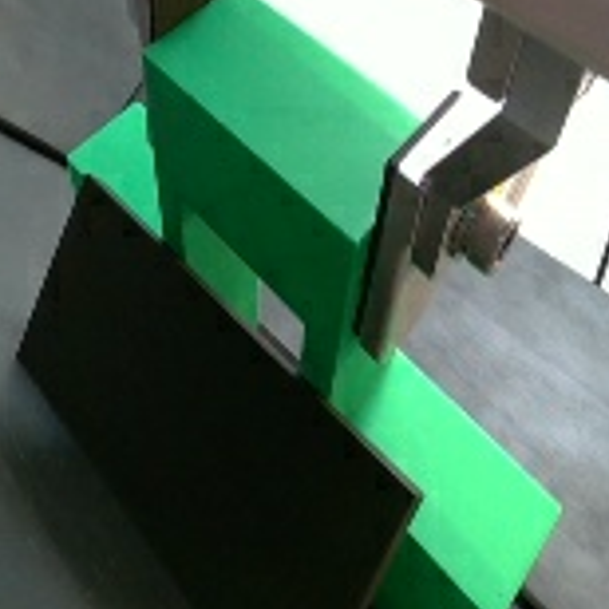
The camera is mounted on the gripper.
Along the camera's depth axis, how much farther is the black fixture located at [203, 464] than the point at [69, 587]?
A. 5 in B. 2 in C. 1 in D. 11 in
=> C.
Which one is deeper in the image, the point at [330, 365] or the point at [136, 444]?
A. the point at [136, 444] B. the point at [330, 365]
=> A.
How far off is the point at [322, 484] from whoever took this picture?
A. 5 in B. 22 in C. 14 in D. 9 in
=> A.
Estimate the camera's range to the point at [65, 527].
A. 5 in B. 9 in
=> A.
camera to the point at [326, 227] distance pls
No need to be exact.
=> 5 in.
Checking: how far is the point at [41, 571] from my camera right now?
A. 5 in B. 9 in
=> A.
